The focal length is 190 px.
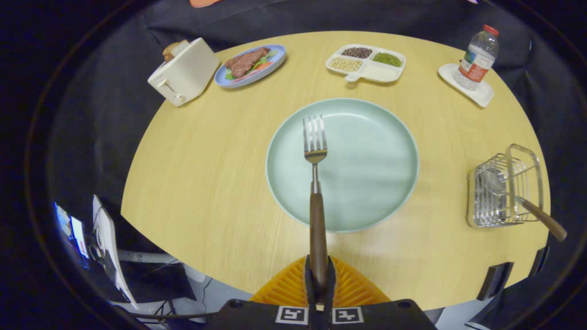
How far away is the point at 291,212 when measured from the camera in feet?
0.729

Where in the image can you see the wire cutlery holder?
(496, 194)

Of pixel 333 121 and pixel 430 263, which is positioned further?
pixel 333 121

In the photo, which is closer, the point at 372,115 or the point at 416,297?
the point at 416,297

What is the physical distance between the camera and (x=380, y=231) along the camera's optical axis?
20.2cm

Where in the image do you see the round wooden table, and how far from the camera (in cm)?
[201, 185], 31.5 cm

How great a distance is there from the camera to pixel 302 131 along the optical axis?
11.24 inches

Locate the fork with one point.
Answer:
[316, 185]

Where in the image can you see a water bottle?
(477, 59)

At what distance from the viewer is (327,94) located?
1.070 feet

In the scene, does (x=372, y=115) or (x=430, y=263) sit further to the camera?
(x=372, y=115)

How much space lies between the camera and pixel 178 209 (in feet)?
1.021

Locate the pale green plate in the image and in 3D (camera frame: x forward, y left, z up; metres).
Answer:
(368,162), at (0.240, -0.102, 0.005)

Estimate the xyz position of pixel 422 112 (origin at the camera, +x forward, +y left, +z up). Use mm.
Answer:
(255, -220, 113)

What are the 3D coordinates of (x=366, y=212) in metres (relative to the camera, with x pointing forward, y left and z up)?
(0.208, -0.089, -0.067)

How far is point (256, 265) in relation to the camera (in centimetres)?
22.6

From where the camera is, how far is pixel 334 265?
0.115 meters

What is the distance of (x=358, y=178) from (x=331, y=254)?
12.2 cm

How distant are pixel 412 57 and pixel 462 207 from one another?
446 millimetres

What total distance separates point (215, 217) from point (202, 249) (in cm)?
7.4

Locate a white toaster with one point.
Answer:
[183, 71]

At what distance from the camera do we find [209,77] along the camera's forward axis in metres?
0.460

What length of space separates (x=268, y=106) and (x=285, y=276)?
1.094 feet
